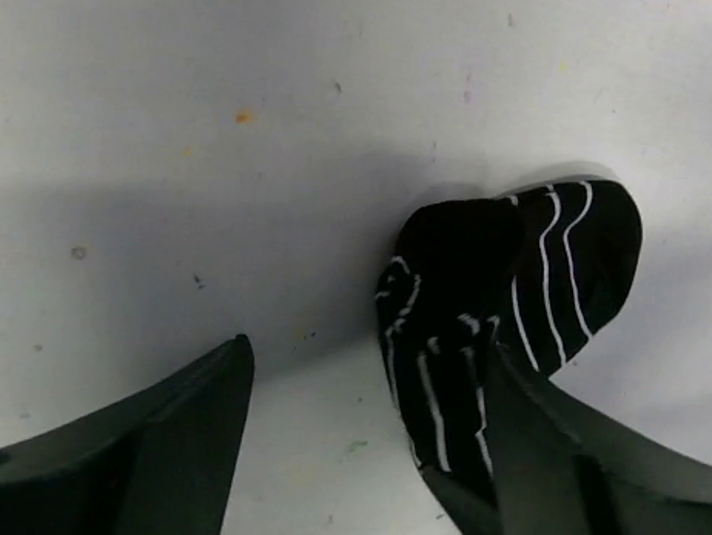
Input: Could you estimate how far the surface at x=292, y=159 is from the camera in m?
Output: About 0.138 metres.
Input: What depth does the camera see the surface at x=341, y=0 at in m?
Output: About 0.128 metres.
Input: Guess how far the surface at x=470, y=526 is from the lens. (in m)
Output: About 0.183 metres.
